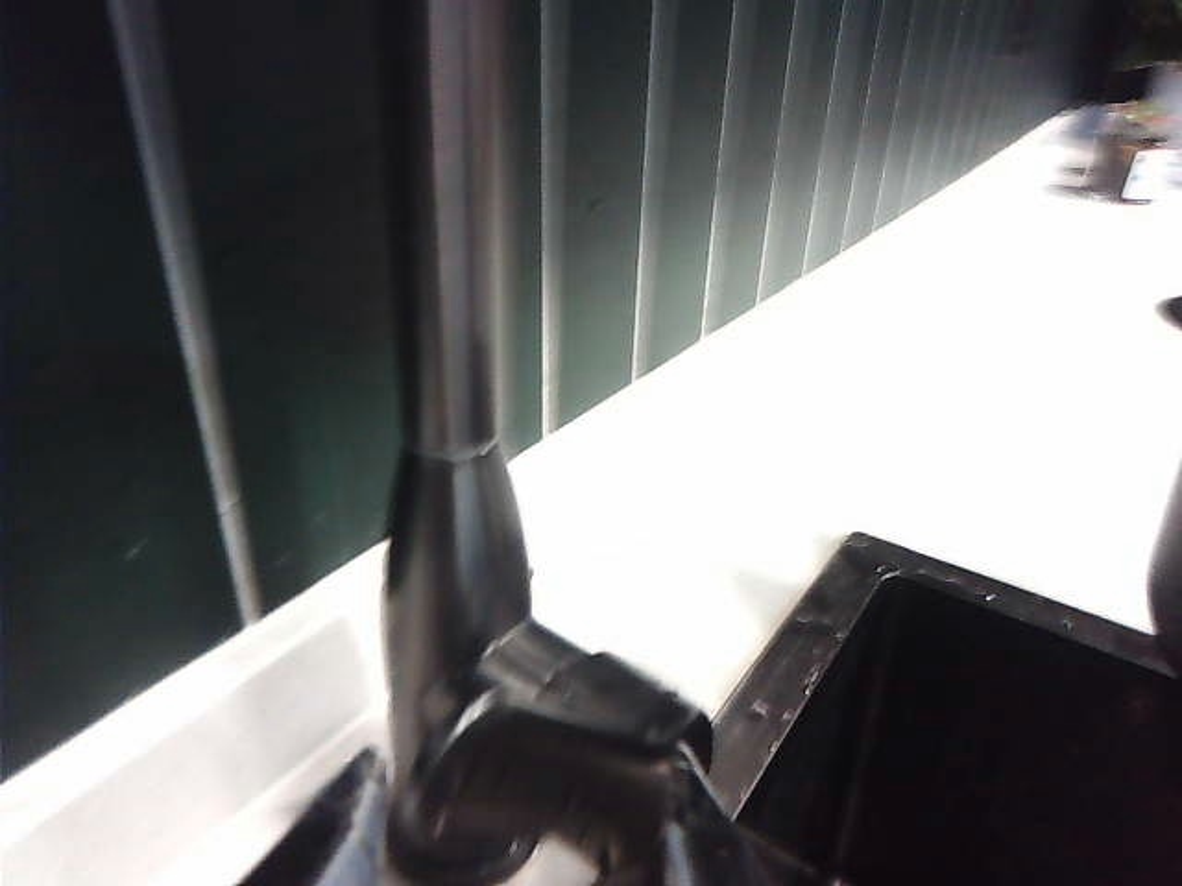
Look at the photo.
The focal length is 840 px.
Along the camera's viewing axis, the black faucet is 13.9 centimetres out.
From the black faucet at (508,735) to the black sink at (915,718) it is 32.8 centimetres.
